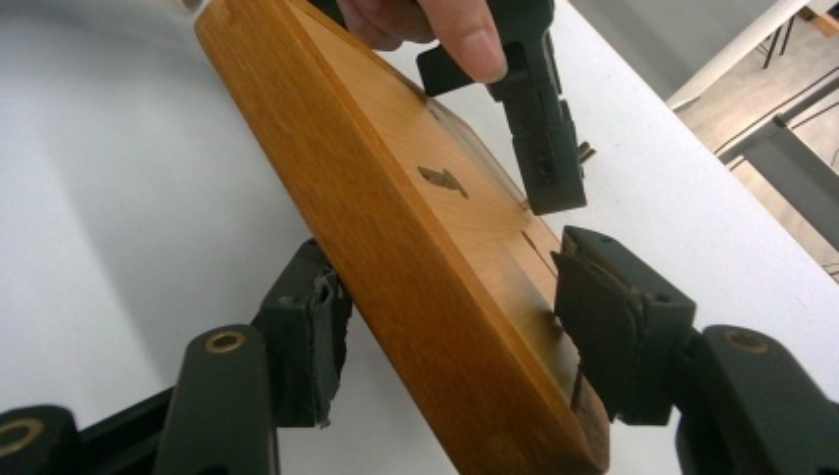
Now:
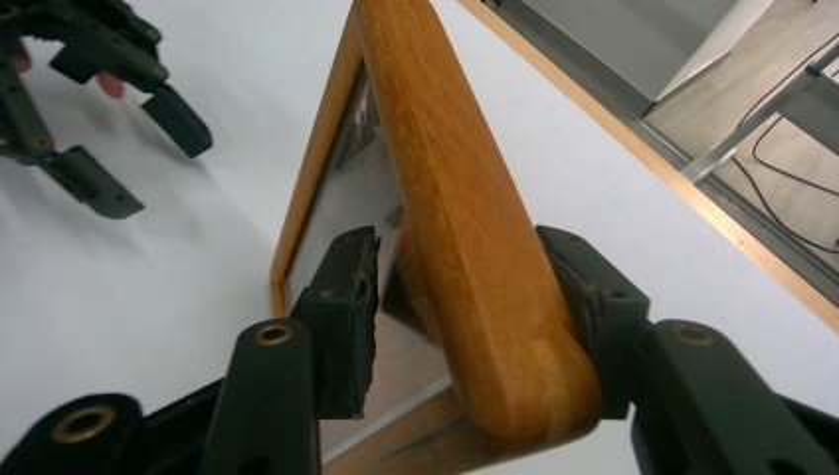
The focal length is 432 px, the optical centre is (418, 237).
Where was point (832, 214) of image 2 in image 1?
hidden
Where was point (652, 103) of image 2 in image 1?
hidden
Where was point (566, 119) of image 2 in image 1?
[647, 102]
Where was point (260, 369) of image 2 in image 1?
on the gripper
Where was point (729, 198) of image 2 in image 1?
hidden
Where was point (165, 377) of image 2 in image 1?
hidden
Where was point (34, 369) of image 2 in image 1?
[205, 233]
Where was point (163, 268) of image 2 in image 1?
hidden
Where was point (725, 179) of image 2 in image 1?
hidden
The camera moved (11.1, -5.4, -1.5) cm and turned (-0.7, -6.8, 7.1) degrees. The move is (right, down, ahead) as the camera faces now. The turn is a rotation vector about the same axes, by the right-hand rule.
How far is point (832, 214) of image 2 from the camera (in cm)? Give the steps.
In image 1: hidden, so can't triangulate
Depth by eye ≈ 150.9 cm
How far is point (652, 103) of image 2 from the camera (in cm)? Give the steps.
In image 1: hidden, so can't triangulate
Depth by eye ≈ 154.5 cm
